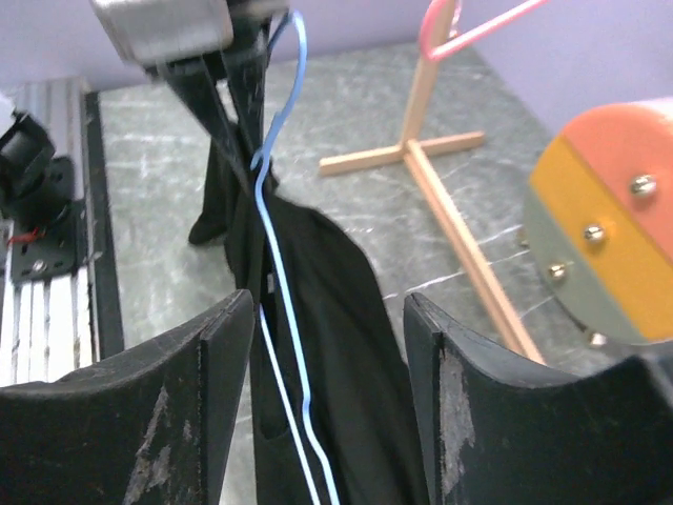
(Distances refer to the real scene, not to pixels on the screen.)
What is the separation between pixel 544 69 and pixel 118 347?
0.758m

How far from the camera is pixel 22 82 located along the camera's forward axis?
2.221 ft

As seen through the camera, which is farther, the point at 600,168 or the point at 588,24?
the point at 588,24

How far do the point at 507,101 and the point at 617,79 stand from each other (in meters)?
0.193

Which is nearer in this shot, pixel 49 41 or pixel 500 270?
pixel 500 270

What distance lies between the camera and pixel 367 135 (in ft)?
2.201

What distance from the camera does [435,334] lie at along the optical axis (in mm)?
102

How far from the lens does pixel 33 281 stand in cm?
49.0

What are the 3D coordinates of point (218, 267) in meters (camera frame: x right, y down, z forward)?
(-0.159, 0.023, 0.520)

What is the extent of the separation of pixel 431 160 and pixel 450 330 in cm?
58.1

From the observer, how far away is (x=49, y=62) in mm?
667

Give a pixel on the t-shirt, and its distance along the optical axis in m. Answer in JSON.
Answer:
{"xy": [358, 347], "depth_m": 0.442}

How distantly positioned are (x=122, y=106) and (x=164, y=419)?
0.741 m

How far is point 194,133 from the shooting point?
2.123ft

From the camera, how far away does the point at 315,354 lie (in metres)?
0.428

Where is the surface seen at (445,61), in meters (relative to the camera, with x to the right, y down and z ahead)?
(0.196, -0.366, 0.800)

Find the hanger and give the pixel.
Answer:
[282,337]

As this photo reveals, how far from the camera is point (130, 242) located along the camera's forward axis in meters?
0.532

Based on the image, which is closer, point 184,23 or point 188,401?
point 188,401
